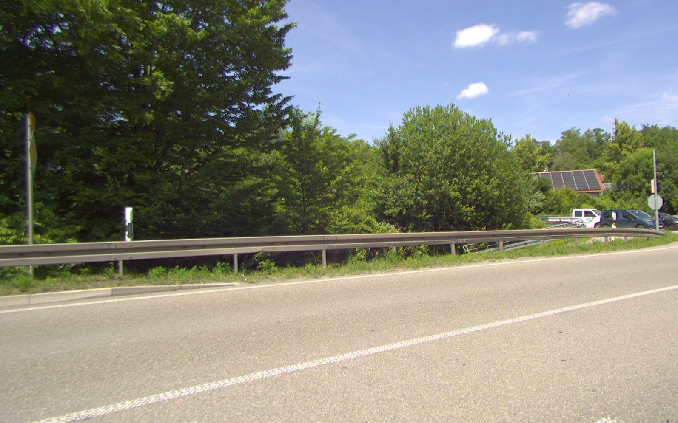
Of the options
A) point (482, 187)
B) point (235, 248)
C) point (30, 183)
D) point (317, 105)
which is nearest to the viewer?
point (235, 248)

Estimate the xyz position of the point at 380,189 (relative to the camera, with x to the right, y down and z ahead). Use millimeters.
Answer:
(2279, -1180, 22665)

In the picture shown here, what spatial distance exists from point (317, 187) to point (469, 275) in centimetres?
600

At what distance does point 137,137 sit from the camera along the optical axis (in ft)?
32.5

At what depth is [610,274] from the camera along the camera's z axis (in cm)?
864

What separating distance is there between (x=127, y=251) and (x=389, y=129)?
18250 millimetres

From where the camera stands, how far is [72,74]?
9.44 metres

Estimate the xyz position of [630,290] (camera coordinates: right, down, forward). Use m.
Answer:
(5.04, 1.31, 7.04)

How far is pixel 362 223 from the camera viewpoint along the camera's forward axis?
19.4 metres

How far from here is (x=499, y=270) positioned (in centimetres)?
896

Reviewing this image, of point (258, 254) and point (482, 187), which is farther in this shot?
point (482, 187)

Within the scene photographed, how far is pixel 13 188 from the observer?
29.0ft

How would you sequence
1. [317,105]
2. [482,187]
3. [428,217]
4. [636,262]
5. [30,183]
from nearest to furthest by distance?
[30,183], [636,262], [317,105], [482,187], [428,217]

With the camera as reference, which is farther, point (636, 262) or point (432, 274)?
point (636, 262)

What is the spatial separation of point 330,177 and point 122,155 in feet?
19.9

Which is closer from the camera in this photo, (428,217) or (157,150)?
(157,150)

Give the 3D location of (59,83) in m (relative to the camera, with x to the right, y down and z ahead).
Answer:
(-5.65, -2.51, 8.66)

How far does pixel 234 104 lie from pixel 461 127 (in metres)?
14.5

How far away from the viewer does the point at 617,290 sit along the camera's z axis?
7021mm

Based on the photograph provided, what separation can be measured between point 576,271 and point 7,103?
12289 millimetres

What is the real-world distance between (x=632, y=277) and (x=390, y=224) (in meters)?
12.8

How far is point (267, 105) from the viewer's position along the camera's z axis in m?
12.3

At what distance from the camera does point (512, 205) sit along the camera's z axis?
22.2m
